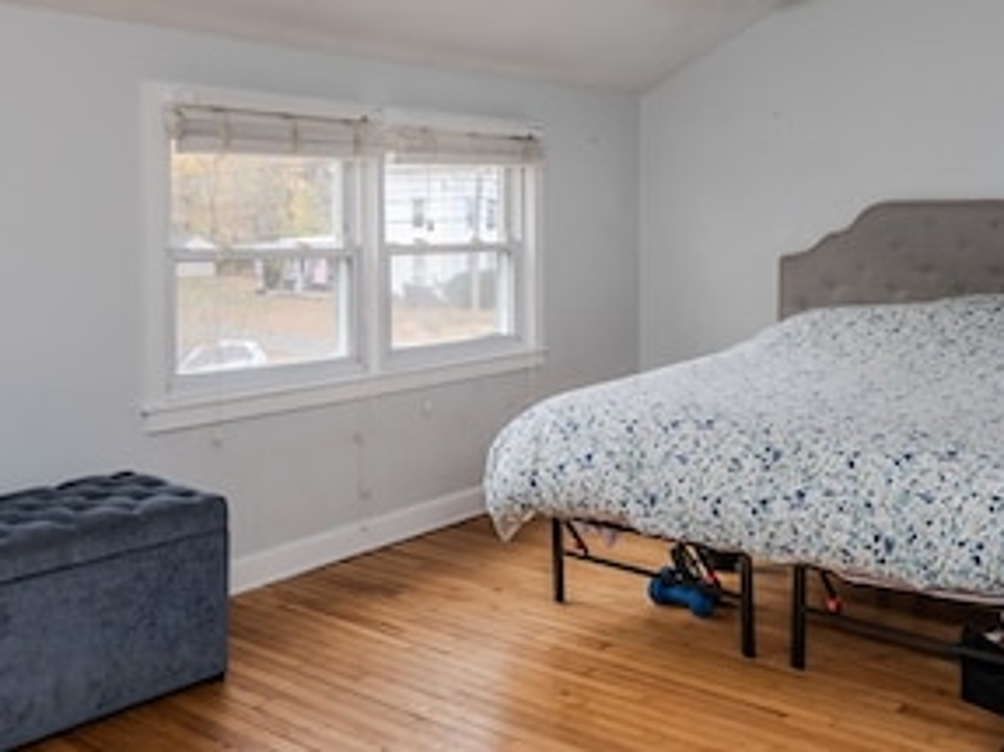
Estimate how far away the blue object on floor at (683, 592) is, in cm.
388.7
